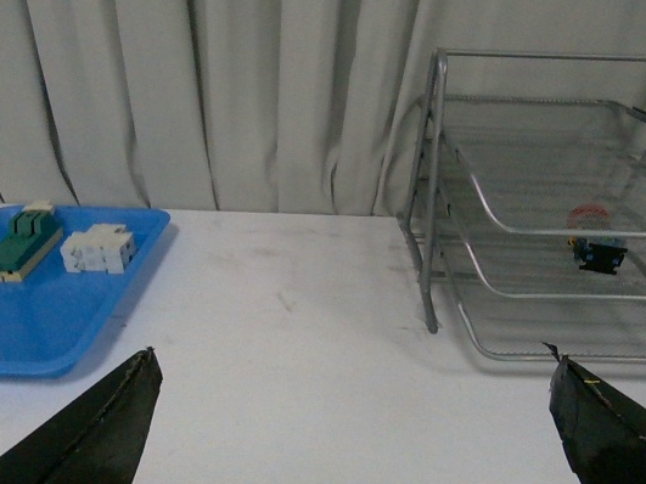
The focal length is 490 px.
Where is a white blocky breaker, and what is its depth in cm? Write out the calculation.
Position in the image: (100, 247)
Edge pixels: (61, 246), (136, 250)
Apparent span = sqrt((136 - 61)^2 + (250 - 246)^2) = 75 px
Real span: about 8.9 cm
Distance from the camera = focal length * real span / apparent span = 490 * 8.9 / 75 = 58.1 cm
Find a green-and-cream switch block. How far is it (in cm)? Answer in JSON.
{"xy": [21, 243], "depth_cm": 61.5}
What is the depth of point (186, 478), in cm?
36.4
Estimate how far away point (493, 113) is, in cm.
63.9
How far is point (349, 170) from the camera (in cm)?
69.6
